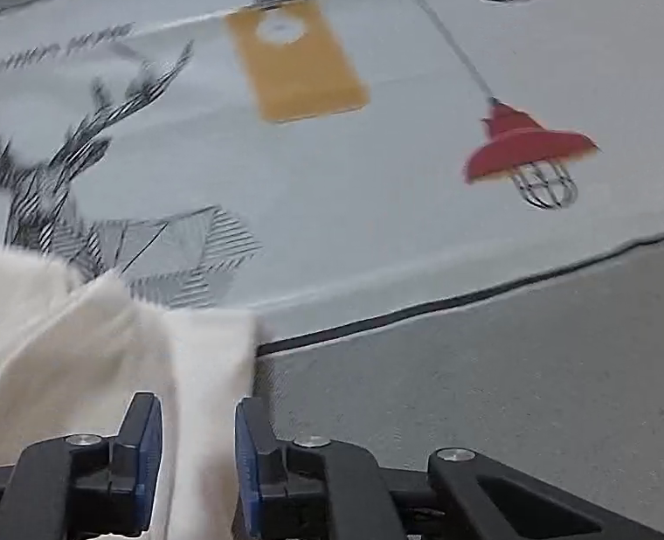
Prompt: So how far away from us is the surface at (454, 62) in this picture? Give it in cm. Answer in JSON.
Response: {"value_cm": 37.0}

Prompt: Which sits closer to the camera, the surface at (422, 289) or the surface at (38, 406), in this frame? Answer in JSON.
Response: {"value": "surface at (38, 406)"}

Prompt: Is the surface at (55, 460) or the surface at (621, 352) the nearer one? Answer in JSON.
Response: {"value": "surface at (55, 460)"}

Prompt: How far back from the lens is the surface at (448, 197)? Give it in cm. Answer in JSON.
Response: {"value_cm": 31.4}

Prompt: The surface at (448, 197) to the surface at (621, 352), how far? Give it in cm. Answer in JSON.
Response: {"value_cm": 11.0}

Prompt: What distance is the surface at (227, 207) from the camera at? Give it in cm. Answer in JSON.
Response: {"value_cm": 31.1}

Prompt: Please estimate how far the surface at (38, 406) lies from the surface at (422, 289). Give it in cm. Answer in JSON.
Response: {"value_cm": 16.5}

